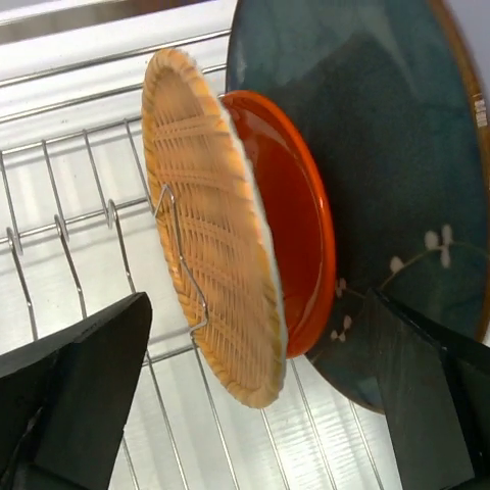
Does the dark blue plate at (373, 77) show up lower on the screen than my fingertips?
no
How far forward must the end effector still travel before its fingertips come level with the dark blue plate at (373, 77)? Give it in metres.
about 0.062 m
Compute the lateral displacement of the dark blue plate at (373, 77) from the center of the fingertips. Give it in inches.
1.7 in right
